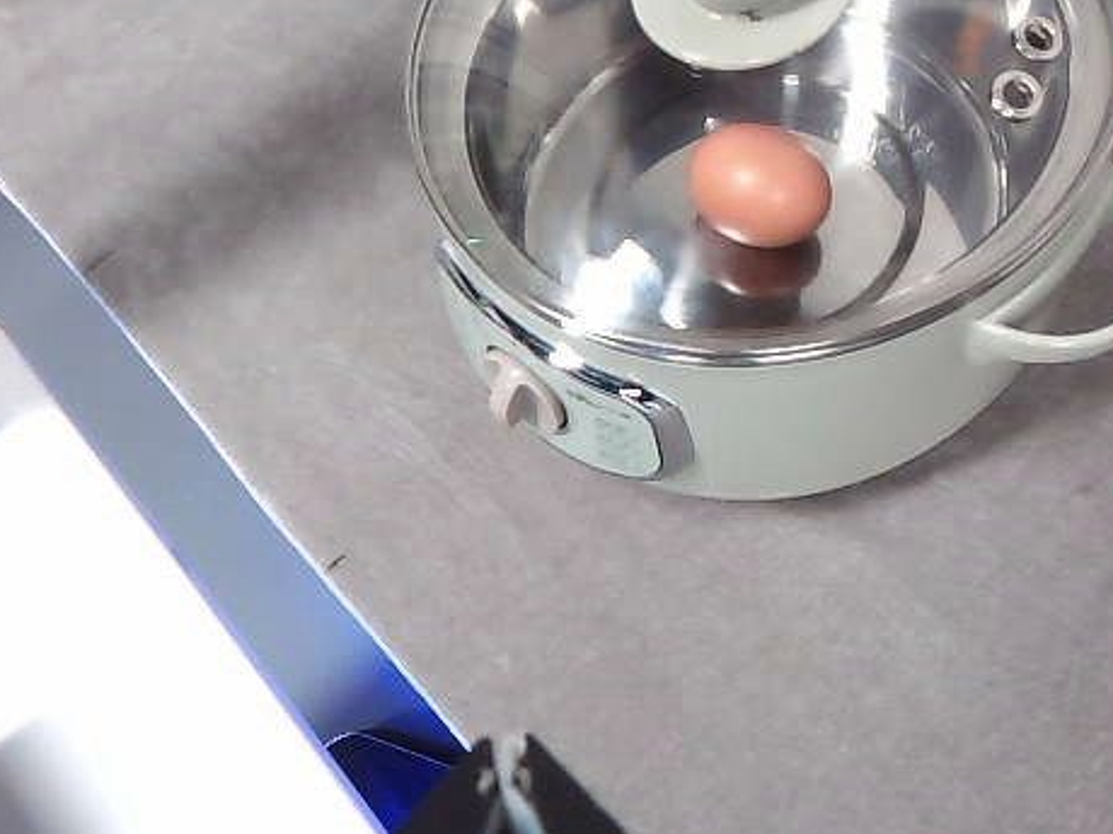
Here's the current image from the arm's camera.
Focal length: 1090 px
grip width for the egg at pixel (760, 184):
0.05 m
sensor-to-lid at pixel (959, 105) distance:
0.42 m
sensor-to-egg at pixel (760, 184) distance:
0.42 m
